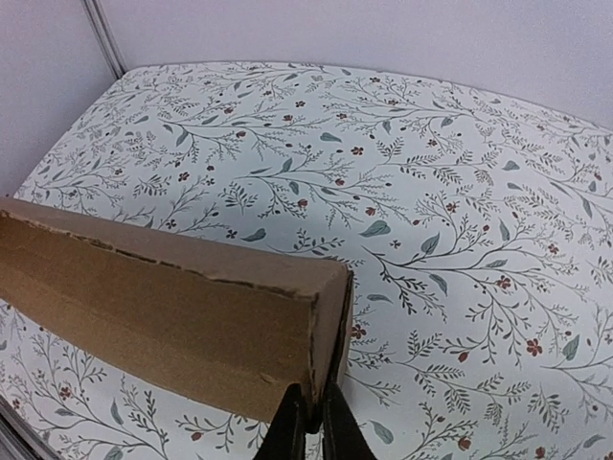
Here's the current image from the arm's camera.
Distance between the surface at (287,205) and the surface at (154,17) please
Tell me briefly.
Answer: Approximately 56.4 centimetres.
Which is at less depth: the surface at (287,205) or the surface at (422,19)? Answer in a sentence.
Answer: It's the surface at (287,205).
What is the depth value of the surface at (443,80)? Tell me briefly.
Answer: 51.4 centimetres.
Is the surface at (427,68) in excess of 30 centimetres from the lens? Write 1 for yes and 0 for no.
Answer: 1
Let me know the depth of the surface at (284,77). Answer in a sentence.
Answer: The surface at (284,77) sits about 55.0 centimetres away.
From the camera's point of view, which is nearer: the surface at (154,17) or the surface at (543,220)? Tell me briefly.
Answer: Should be the surface at (543,220).
How far is the surface at (284,77) from the surface at (543,220)? Tell me briefly.
Answer: About 47.8 centimetres, straight-line.
